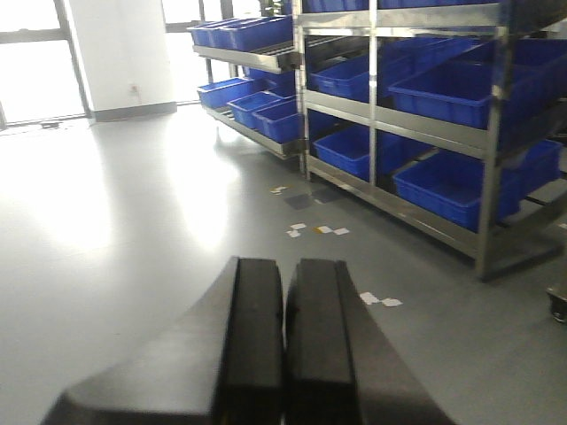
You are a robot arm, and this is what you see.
the spot at pixel (x=532, y=55) depth from viewpoint (metres): 1.80
depth of the spot at pixel (x=320, y=17) (metres): 2.10
less depth (the spot at pixel (x=60, y=279) vs the spot at pixel (x=415, y=342)): spot at pixel (x=415, y=342)
3D dist the spot at pixel (x=320, y=17) to the spot at pixel (x=532, y=55) (metres): 0.93
